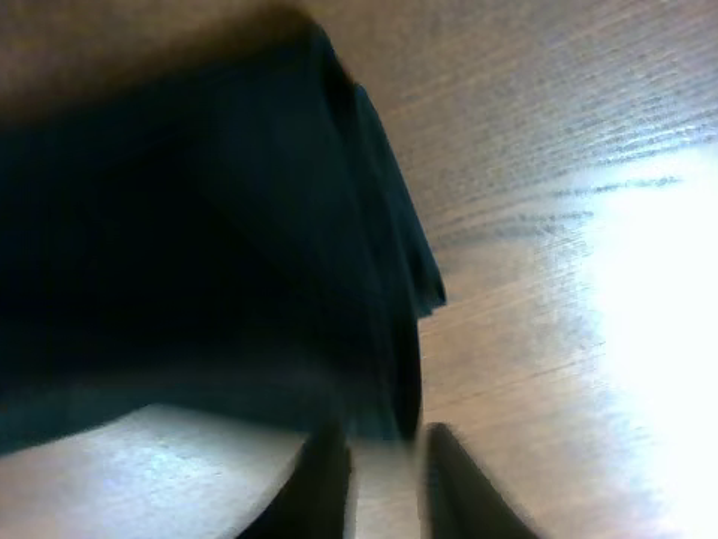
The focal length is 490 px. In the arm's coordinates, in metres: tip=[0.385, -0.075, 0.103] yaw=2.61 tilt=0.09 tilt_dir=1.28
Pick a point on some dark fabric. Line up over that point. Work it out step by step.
Dark fabric: at (172, 256)
Spot straight below the gripper: (382, 222)
Offset right in the picture ≈ -0.085 m
Offset up in the picture ≈ -0.016 m
Picture right, in the arm's axes = (cos(yaw), sin(yaw)) = (cos(2.61), sin(2.61)) = (-0.862, 0.507)
Picture up, in the arm's axes = (-sin(yaw), cos(yaw)) = (-0.507, -0.862)
Move = offset right · picture right + offset up · picture up = -0.085 · (-0.862, 0.507) + (-0.016) · (-0.507, -0.862) = (0.081, -0.029) m
Target = tip + move = (0.385, -0.075) + (0.081, -0.029) = (0.466, -0.104) m
Distance to move = √(0.081² + (-0.029)²) = 0.086 m
Lined up already (within 0.02 m)? 0.086 ≥ 0.02, so no
